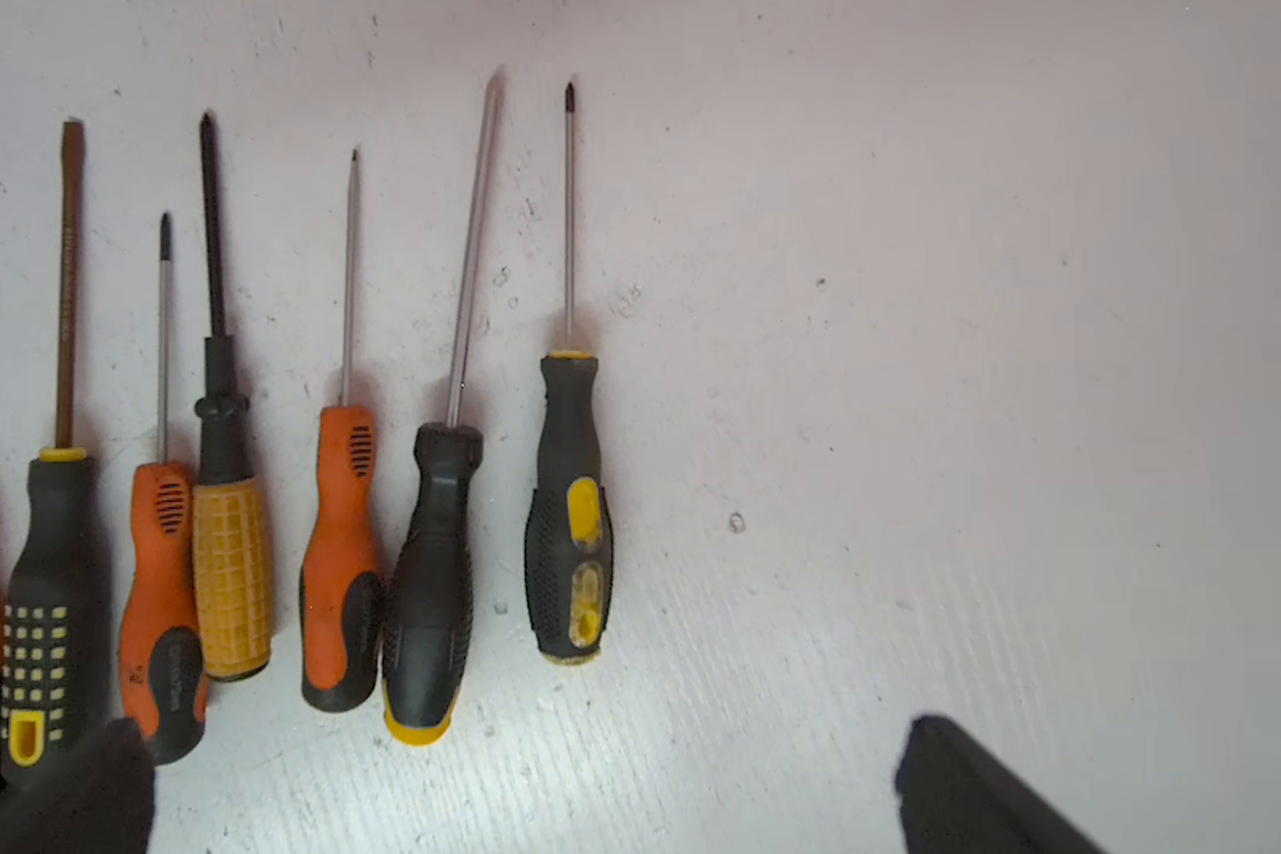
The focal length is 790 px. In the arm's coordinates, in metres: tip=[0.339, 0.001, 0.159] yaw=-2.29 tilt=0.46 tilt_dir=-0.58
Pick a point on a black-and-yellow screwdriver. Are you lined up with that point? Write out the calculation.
Black-and-yellow screwdriver: pixel (568, 510)
Where the gripper would land: (580, 504)
Gap right in the picture ≈ -0.003 m
Gap up in the picture ≈ -0.001 m
Picture right, in the arm's axes = (cos(yaw), sin(yaw)) = (cos(-2.29), sin(-2.29)) = (-0.659, -0.752)
Picture up, in the arm's axes = (-sin(yaw), cos(yaw)) = (0.752, -0.659)
Move = gap right · picture right + gap up · picture up = -0.003 · (-0.659, -0.752) + (-0.001) · (0.752, -0.659) = (0.001, 0.003) m
Target = tip + move = (0.339, 0.001) + (0.001, 0.003) = (0.340, 0.004) m
Length of the move = √(0.001² + 0.003²) = 0.003 m
Lined up (within 0.02 m)? 0.003 < 0.02, so yes
